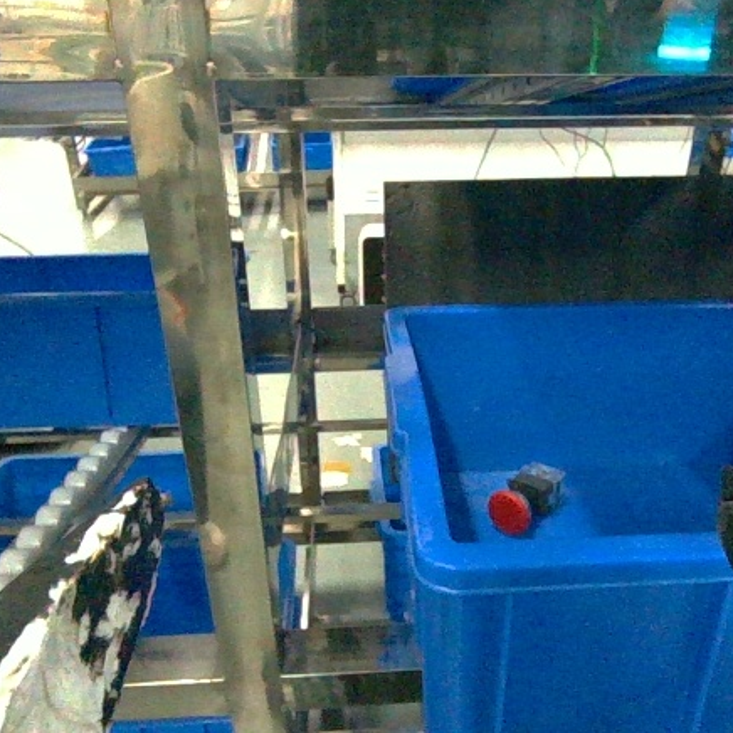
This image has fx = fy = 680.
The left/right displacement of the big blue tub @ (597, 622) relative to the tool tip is 0.087m to the right.
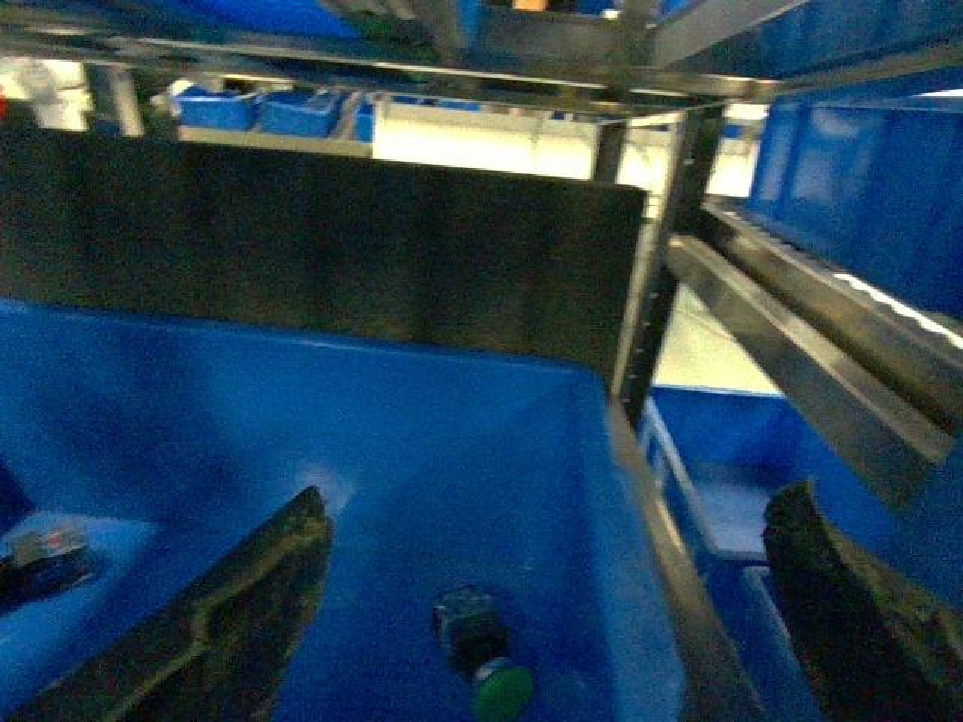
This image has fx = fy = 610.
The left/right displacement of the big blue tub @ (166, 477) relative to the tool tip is 0.240m to the left.
